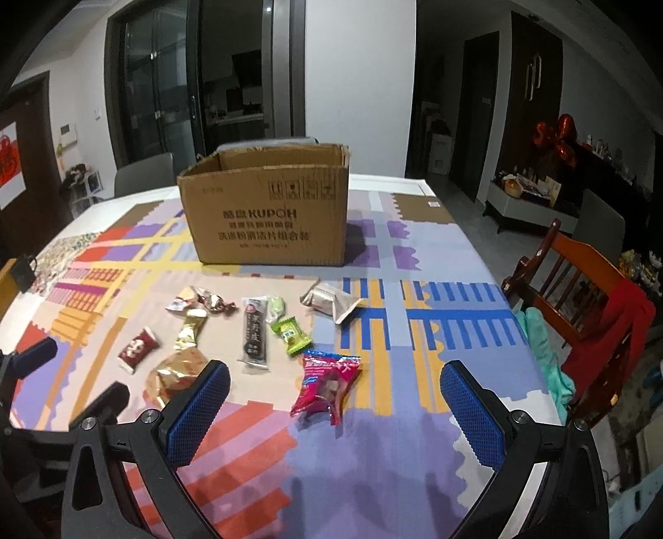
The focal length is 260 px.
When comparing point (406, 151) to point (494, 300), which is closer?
point (494, 300)

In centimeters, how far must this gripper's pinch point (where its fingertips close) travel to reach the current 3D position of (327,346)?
14.7

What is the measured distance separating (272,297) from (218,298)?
0.231 ft

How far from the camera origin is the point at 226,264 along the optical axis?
0.379 meters

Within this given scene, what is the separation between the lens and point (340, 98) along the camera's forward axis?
1.120 m

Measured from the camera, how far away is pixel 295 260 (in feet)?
1.203

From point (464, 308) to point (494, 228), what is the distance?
2271 millimetres

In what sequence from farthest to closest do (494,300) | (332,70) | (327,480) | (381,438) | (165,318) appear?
(332,70)
(494,300)
(165,318)
(381,438)
(327,480)

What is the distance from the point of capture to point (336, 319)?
282 mm

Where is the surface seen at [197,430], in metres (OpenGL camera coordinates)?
(-0.052, -0.054, -0.074)

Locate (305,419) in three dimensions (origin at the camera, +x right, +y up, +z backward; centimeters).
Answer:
(-2.8, -12.3, -21.0)

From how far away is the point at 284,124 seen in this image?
1348mm

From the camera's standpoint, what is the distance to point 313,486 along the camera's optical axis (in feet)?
0.533

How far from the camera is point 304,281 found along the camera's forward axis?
1.154ft

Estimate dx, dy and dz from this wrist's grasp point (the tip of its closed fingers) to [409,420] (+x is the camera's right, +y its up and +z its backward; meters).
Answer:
(0.068, -0.089, -0.078)

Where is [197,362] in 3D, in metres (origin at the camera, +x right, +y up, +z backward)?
(-0.138, -0.078, -0.222)

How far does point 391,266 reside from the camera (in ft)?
1.242

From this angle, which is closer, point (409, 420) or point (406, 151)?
point (409, 420)

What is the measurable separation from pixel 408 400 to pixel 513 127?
2611 millimetres

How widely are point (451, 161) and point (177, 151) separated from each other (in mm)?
3245

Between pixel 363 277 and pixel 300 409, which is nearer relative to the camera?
pixel 300 409

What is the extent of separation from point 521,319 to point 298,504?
53.4 centimetres

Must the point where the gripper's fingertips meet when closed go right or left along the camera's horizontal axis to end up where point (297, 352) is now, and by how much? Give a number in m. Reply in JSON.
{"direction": "left", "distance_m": 0.042}

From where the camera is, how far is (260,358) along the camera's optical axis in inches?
9.79

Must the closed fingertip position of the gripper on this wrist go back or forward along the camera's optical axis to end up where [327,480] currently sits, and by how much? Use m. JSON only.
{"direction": "forward", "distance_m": 0.038}

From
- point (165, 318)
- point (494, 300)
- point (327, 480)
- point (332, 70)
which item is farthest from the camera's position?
point (332, 70)

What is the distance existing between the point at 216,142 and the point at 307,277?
366.1 cm
